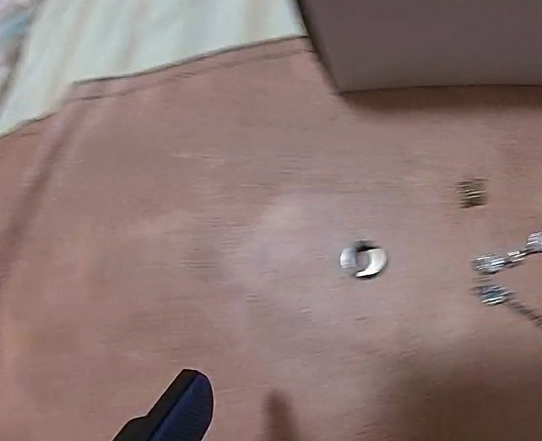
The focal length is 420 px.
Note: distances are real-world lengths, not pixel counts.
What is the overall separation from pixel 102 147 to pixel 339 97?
0.131 metres

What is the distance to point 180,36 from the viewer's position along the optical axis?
224 mm

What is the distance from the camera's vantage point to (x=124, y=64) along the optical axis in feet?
0.762

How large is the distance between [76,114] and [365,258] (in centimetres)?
19.3

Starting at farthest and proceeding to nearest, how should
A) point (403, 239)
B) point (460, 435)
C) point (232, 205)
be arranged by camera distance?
1. point (232, 205)
2. point (403, 239)
3. point (460, 435)

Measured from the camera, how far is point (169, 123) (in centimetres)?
20.5

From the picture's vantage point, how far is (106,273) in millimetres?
192

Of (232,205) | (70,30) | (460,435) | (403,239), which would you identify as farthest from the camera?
(70,30)

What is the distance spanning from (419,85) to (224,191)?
9.5 centimetres

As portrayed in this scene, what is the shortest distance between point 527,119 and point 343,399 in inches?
5.32

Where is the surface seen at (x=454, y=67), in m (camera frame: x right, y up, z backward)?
(0.070, 0.063, -0.147)

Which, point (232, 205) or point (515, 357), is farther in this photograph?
point (232, 205)

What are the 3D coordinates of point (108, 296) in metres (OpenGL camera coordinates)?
(-0.080, -0.034, -0.188)

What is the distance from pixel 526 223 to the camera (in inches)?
5.28

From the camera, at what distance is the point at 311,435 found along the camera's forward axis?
14.0 centimetres

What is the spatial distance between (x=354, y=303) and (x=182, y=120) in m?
0.123

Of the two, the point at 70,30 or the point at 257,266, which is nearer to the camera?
the point at 257,266

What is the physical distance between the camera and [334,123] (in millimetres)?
173

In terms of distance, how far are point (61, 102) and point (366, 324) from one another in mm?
232

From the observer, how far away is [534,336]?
0.122 metres

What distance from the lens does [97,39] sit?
256 mm

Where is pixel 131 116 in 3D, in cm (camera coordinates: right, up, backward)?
(-7.9, 5.7, -21.6)

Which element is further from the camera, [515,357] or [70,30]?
[70,30]
